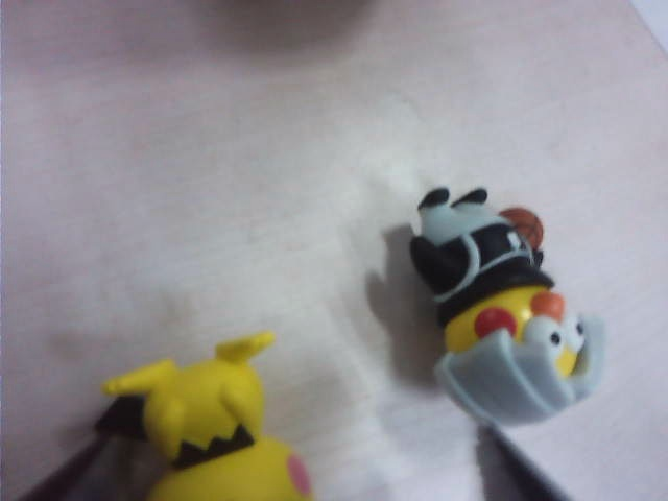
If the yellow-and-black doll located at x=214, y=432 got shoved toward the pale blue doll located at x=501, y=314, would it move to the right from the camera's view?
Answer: Yes
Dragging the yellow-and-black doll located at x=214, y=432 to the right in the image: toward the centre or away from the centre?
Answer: Toward the centre
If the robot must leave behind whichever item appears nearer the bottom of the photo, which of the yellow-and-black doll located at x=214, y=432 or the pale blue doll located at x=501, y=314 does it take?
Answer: The pale blue doll
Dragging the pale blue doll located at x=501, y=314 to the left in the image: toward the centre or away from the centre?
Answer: Toward the centre
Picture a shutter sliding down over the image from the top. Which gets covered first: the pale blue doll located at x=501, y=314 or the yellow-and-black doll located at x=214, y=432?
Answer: The pale blue doll
